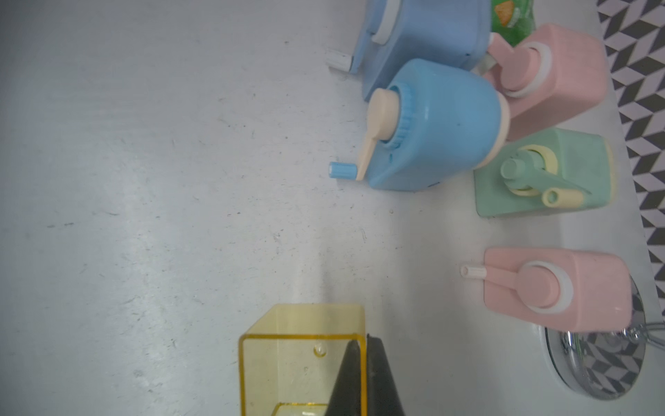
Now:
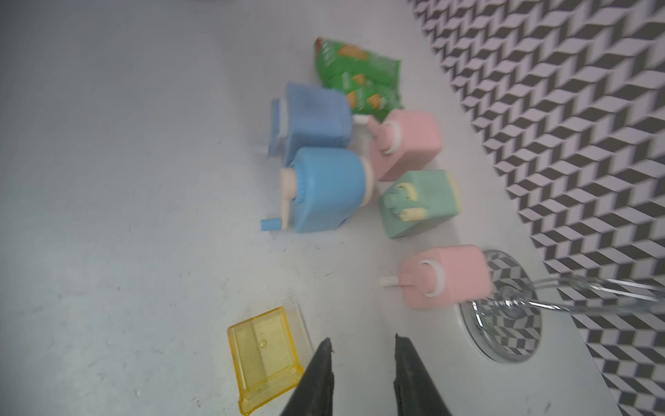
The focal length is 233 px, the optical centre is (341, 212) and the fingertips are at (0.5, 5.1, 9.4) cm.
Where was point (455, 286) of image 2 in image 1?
[586, 310]
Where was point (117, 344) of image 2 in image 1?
[156, 284]
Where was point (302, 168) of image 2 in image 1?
[412, 93]
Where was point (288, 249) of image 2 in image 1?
[356, 207]
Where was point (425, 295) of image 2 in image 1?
[529, 307]
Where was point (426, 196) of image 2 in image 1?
[573, 172]
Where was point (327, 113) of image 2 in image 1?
[459, 10]
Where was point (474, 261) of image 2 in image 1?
[617, 282]
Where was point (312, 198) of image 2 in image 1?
[417, 143]
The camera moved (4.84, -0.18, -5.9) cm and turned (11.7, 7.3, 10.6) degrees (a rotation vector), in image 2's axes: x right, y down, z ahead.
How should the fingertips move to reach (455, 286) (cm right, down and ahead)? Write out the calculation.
Match in image 1: (586, 310)
Lens distortion: small
Corrected for the turn = (586, 310) rotated by (-11.7, -7.3, -10.6) degrees = (564, 310)
Disparity in x = 564 - 455 = 109 px
Pixels from centre = 564 - 341 = 223 px
Depth = (focal length * move right - pixels from centre * move ahead) / disparity = (233 * 4.84 - 223 * (-5.9)) / 109 = (1127.72 - (-1315.7)) / 109 = 2443.42 / 109 = 22.4 cm
Right of the camera: about 10.9 cm
Down from the camera: about 6.6 cm
Offset = (right, down, depth) - fingertips = (10.9, 6.6, 22.4) - (0.5, 5.1, 9.4) = (10.4, 1.5, 13.0) cm
Between the fingers? no
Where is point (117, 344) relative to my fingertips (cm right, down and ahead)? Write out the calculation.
Match in image 1: (156, 284)
Lens distortion: small, but non-square pixels can throw off triangulation
Depth: about 17.5 cm
Right of the camera: about -17.0 cm
Down from the camera: about 9.3 cm
Offset = (right, down, depth) - fingertips = (-17.0, 9.3, 17.5) - (0.5, 5.1, 9.4) = (-17.5, 4.2, 8.1) cm
Between the fingers? no
